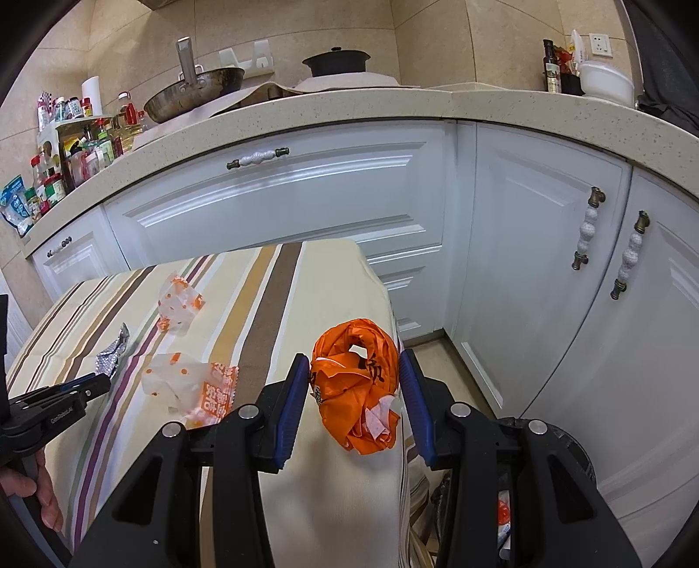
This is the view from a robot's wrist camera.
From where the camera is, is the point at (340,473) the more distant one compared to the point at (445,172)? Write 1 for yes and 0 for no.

0

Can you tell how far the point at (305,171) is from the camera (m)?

about 0.474m

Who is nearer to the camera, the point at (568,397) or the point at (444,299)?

the point at (568,397)

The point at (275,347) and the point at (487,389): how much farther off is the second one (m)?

about 0.395m

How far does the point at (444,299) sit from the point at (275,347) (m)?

about 0.649m

